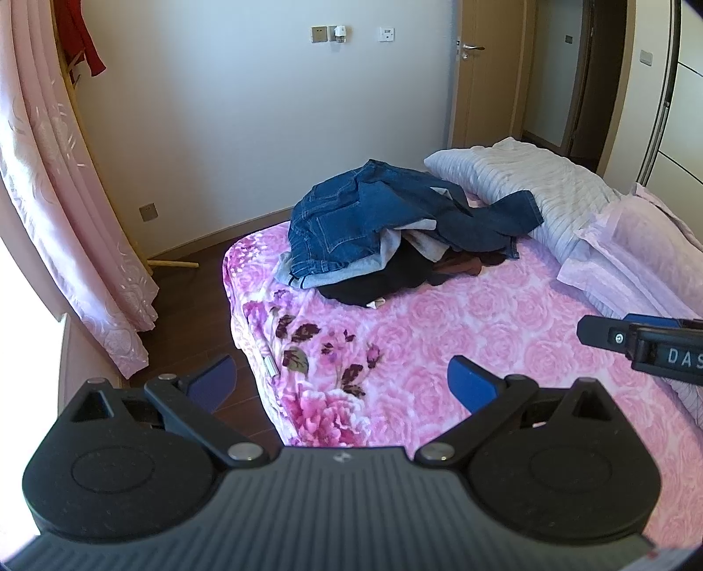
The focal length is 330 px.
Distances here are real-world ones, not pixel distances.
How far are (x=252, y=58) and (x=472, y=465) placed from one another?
5.168ft

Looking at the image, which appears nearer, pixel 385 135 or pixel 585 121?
pixel 385 135

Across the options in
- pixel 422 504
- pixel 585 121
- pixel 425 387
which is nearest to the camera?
pixel 422 504

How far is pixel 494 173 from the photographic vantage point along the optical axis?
935 mm

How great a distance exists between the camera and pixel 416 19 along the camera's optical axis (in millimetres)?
1293

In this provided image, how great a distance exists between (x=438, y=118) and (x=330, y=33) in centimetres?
90.8

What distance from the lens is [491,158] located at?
1001 millimetres

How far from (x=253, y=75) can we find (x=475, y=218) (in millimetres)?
1149

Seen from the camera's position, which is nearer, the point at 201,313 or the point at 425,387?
the point at 425,387

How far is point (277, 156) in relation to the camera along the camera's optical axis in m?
1.570

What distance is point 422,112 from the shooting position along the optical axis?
1.753 m

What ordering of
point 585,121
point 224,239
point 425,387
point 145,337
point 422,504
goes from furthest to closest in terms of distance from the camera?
point 585,121 > point 224,239 > point 145,337 > point 425,387 > point 422,504

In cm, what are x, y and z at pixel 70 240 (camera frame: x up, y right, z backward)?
(11.6, -71.4, -63.4)

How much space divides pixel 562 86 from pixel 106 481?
3.333 meters

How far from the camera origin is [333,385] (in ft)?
1.982

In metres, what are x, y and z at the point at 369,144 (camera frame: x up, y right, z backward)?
(0.805, 0.149, -1.767)

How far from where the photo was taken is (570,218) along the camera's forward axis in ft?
2.530

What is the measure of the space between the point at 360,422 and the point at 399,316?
264 millimetres

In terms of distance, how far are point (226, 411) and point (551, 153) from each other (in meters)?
1.695

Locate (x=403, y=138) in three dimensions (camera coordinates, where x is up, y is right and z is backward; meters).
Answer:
(0.886, 0.360, -1.833)

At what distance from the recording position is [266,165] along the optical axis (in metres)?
1.585

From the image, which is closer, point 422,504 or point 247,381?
point 422,504

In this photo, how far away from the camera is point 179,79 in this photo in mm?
1073
